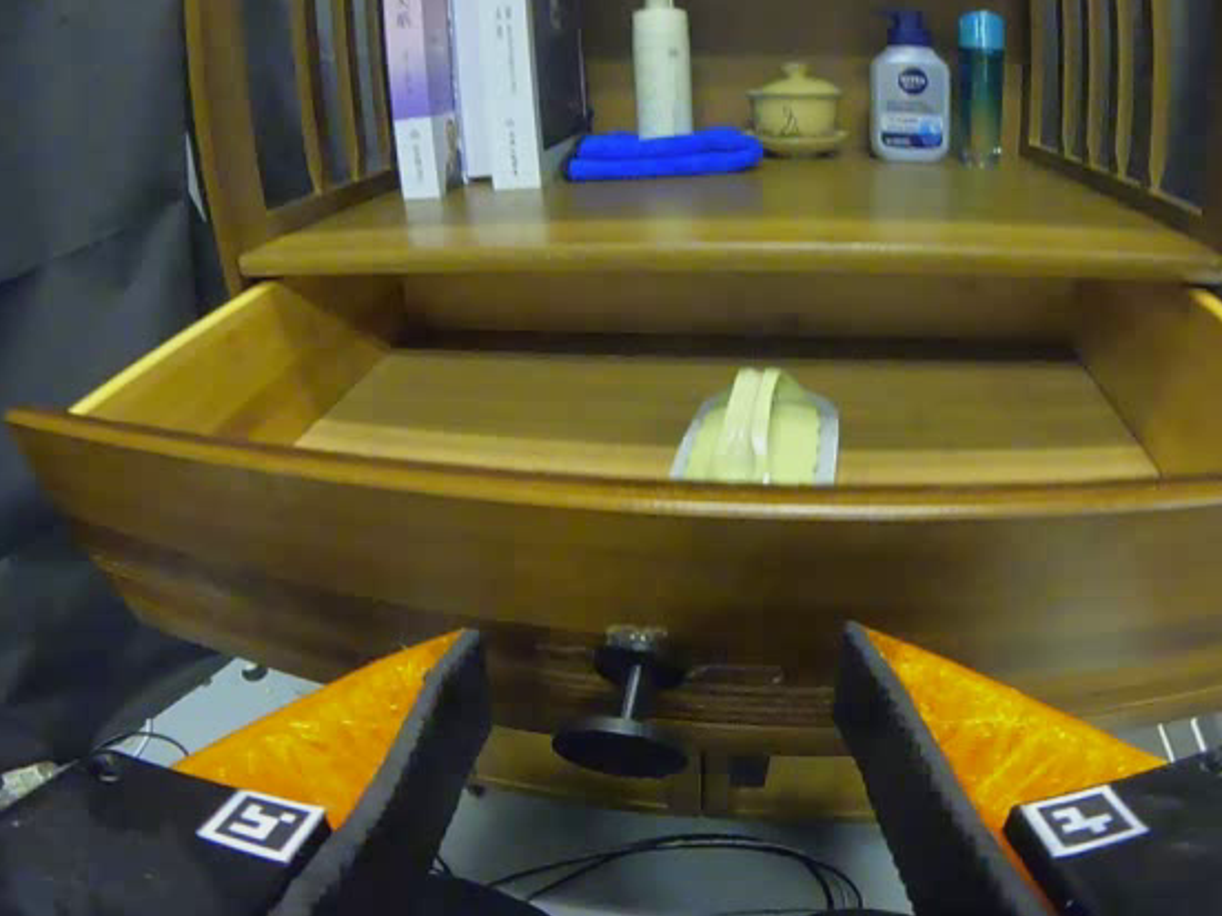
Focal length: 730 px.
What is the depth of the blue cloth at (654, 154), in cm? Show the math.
Physical span ≈ 13.4 cm
Opposite edges: (568, 159), (762, 148)
Span in pixels = √((762 − 568)² + (159 − 148)²) = 194 px
Depth = focal length × physical span / span in pixels = 730 × 13.4 / 194 = 50.4 cm
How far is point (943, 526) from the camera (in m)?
0.132
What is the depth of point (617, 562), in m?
0.148
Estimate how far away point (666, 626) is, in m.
0.157
